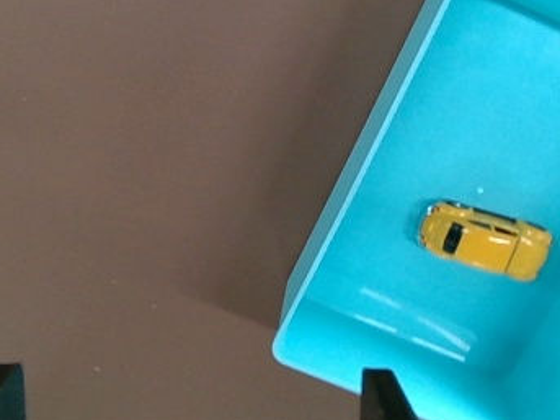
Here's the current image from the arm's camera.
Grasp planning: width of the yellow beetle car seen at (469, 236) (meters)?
I'd put it at 0.045 meters.

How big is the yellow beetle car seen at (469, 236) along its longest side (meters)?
close to 0.102 meters

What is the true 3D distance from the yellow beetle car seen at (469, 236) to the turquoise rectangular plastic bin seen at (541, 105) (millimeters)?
They're about 121 millimeters apart.

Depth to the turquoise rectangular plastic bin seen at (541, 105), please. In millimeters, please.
It's about 506 millimeters away.

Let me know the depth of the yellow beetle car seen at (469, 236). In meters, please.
Around 0.501 meters.

